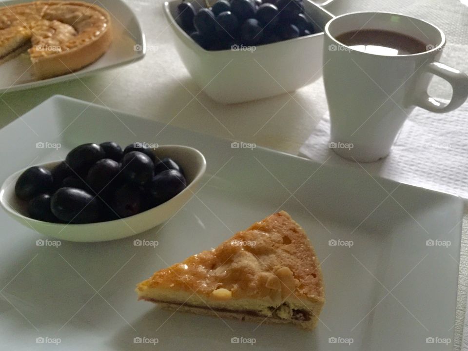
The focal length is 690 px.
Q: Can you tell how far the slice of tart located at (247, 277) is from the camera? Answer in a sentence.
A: The photo places the slice of tart located at (247, 277) at a depth of 37.1 cm.
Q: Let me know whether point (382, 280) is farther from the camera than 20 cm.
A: yes
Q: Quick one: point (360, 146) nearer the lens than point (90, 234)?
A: no
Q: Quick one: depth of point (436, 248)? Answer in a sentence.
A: Seen from the camera, point (436, 248) lies at a depth of 38.0 cm.
